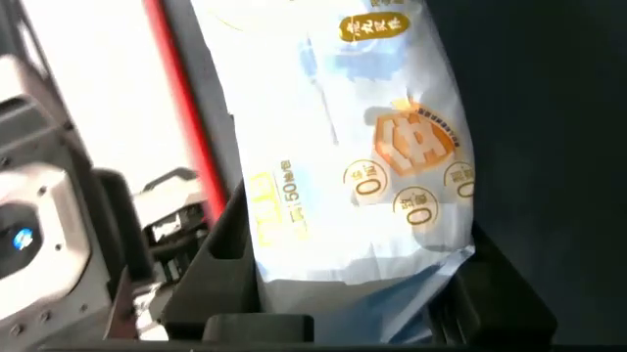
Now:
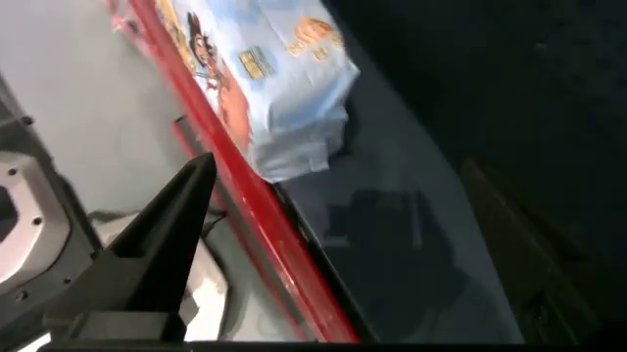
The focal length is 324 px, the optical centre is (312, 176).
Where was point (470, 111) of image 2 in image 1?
[593, 218]
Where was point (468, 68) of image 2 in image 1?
[609, 133]
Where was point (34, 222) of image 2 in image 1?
[56, 248]
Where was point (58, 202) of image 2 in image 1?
[80, 225]
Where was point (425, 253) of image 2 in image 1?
out of view
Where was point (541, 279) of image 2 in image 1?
on the gripper
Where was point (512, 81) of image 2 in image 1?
out of view
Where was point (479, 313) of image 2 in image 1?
out of view
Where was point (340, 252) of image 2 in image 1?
out of view
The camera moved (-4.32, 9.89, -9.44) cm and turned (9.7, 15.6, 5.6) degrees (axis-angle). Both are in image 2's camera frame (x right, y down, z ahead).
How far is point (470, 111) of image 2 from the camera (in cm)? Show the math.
Same point in image 1: (593, 218)
Lens distortion: small
Corrected for the turn = (593, 218) rotated by (-9.7, -15.6, -5.6) degrees = (475, 243)
Parallax in y = 243 - 111 = 132 px
Pixels from centre = 243 - 176 = 67 px
Depth = (focal length × move down - pixels from centre × move ahead) / parallax = (324 × 9.89 - 67 × (-9.44)) / 132 = (3204.36 - (-632.48)) / 132 = 3836.84 / 132 = 29.1 cm
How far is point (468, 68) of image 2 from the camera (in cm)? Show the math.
Same point in image 1: (609, 133)
Lens distortion: small
Corrected for the turn = (609, 133) rotated by (-9.7, -15.6, -5.6) degrees = (472, 171)
Parallax in y = 171 - 68 = 103 px
Pixels from centre = 171 - 176 = -5 px
Depth = (focal length × move down - pixels from centre × move ahead) / parallax = (324 × 9.89 - (-5) × (-9.44)) / 103 = (3204.36 - 47.2) / 103 = 3157.16 / 103 = 30.7 cm
